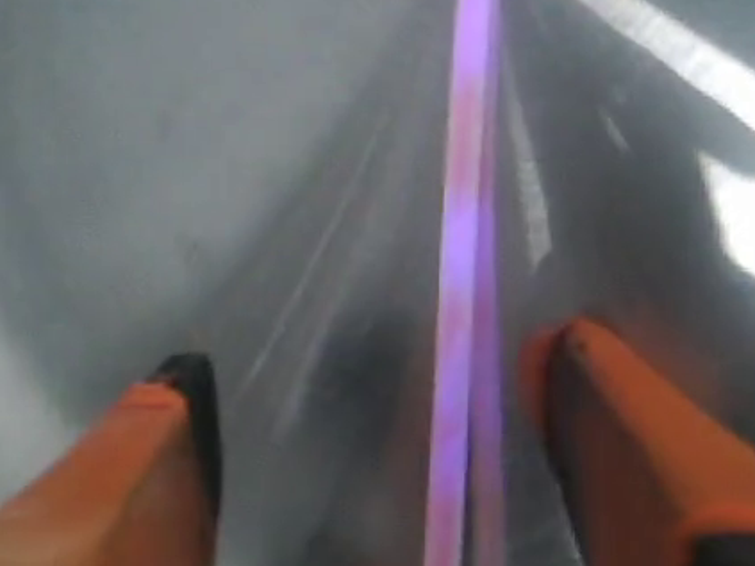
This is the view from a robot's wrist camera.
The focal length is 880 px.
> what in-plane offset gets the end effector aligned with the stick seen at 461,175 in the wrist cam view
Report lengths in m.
0.014 right; 0.023 up
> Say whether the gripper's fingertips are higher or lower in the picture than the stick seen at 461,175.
Lower.
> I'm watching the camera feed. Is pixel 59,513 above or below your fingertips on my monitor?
Below.
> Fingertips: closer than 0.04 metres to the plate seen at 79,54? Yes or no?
No.
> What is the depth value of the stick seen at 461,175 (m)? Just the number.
0.140
